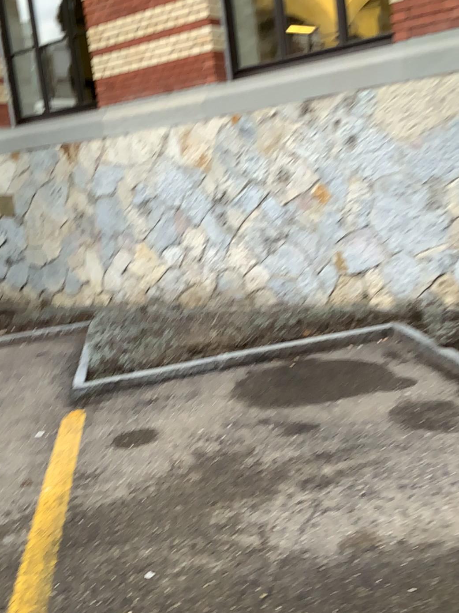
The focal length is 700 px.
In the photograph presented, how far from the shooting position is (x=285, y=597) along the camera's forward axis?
230 centimetres

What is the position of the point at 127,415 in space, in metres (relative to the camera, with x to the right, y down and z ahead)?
(-0.61, 0.65, 4.26)

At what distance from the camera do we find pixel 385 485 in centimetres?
290

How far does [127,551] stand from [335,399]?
5.39ft

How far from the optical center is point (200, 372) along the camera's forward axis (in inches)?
189

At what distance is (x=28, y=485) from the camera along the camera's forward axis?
3.53 metres

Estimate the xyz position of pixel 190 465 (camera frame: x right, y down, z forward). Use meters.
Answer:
(-0.19, 0.76, 3.43)

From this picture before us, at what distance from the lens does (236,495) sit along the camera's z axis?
3.03m

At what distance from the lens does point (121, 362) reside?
16.3 feet

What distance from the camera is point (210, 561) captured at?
2.58m

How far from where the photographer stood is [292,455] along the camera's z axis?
3.34 meters

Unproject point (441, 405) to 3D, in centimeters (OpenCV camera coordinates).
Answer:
(109, 51, 362)

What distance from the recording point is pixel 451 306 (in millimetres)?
4697
